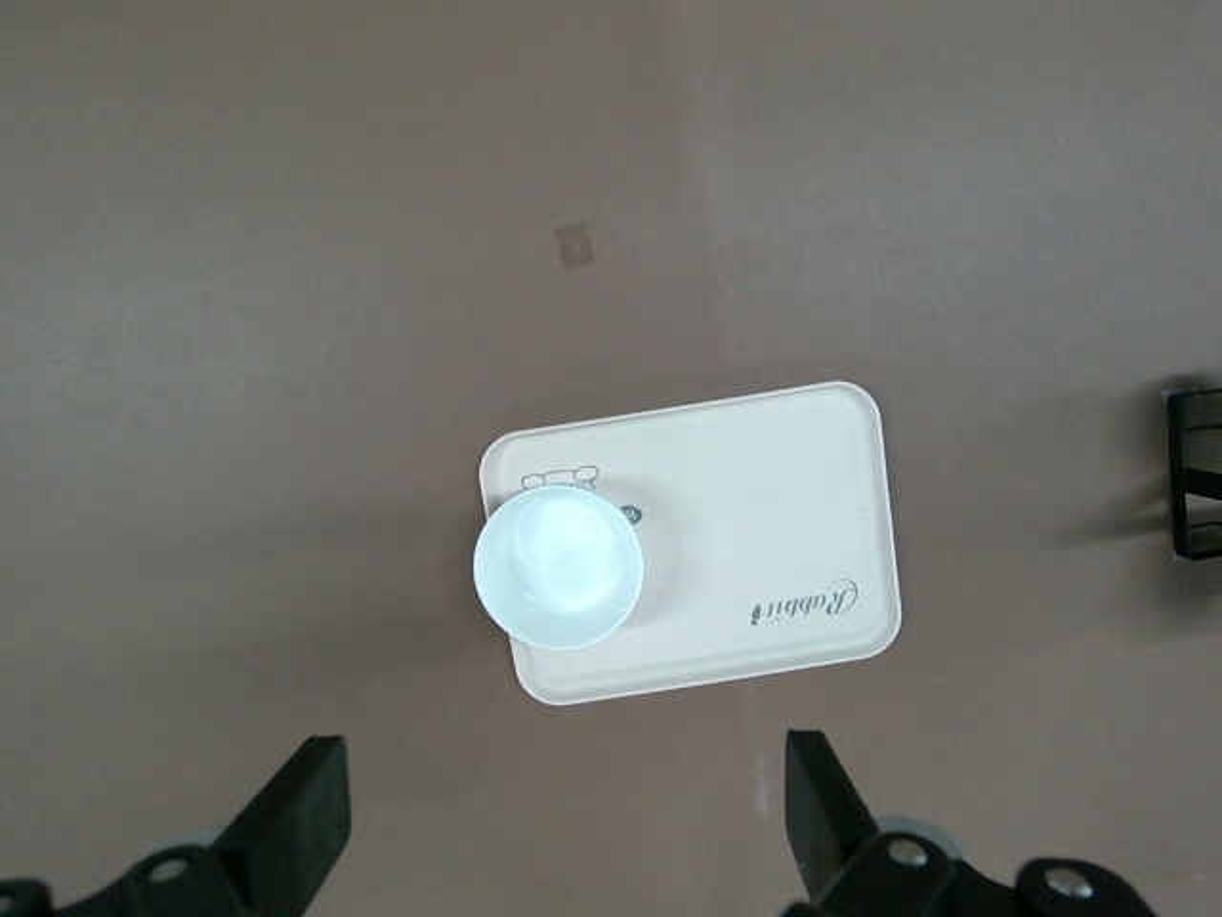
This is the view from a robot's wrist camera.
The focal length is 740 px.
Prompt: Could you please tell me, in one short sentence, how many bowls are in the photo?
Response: There is one bowl.

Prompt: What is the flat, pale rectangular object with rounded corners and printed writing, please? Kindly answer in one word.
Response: Tray

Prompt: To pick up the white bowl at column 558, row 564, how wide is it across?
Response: roughly 12.0 centimeters

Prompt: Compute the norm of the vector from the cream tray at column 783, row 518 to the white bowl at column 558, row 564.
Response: roughly 17.7 centimeters

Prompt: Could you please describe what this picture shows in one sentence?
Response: A white bowl rests on one end of a pale rectangular tray on a brownish surface, with black gripper fingers at the bottom and part of a black object at the right edge.

